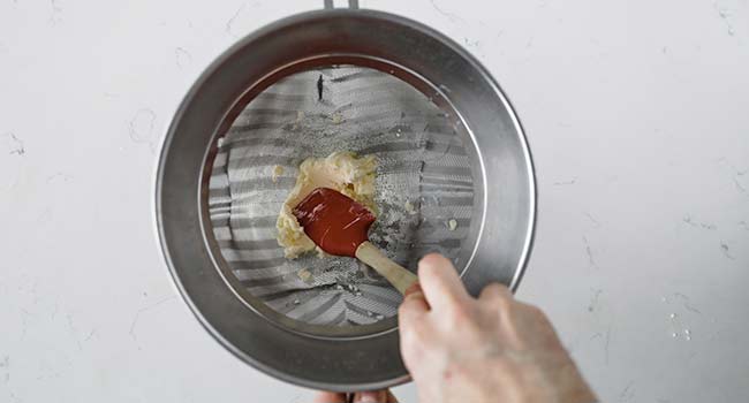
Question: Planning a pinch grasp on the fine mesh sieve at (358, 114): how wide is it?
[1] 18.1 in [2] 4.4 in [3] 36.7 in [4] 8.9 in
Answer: 4

